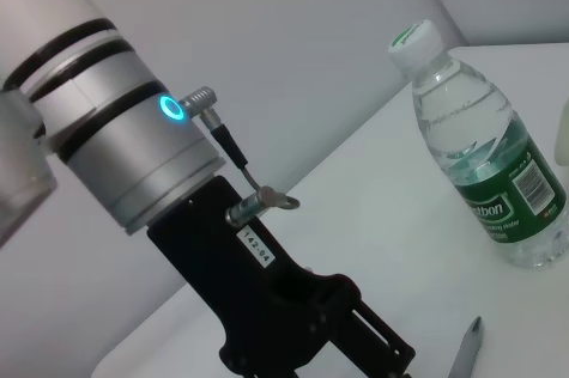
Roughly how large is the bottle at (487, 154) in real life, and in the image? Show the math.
Real size ≈ 18.0 cm
Edge pixels: (405, 30), (556, 257)
Size in pixels = sqrt((556 - 405)^2 + (257 - 30)^2) = 273 px
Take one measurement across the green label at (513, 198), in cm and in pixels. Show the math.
Real size ≈ 5.5 cm
Edge pixels: (480, 220), (552, 174)
Size in pixels = sqrt((552 - 480)^2 + (220 - 174)^2) = 85 px
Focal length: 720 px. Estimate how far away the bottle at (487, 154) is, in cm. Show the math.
Distance = focal length * real size / size in pixels = 720 * 18.0 / 273 = 47.5 cm
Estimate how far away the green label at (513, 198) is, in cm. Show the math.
Distance = focal length * real size / size in pixels = 720 * 5.5 / 85 = 46.6 cm
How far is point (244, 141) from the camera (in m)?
0.881
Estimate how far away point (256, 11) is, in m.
0.852
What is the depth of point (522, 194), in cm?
45.7
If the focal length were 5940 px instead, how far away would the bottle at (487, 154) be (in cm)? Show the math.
Distance = focal length * real size / size in pixels = 5940 * 18.0 / 273 = 391.6 cm
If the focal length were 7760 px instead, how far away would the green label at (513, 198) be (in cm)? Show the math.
Distance = focal length * real size / size in pixels = 7760 * 5.5 / 85 = 502.1 cm
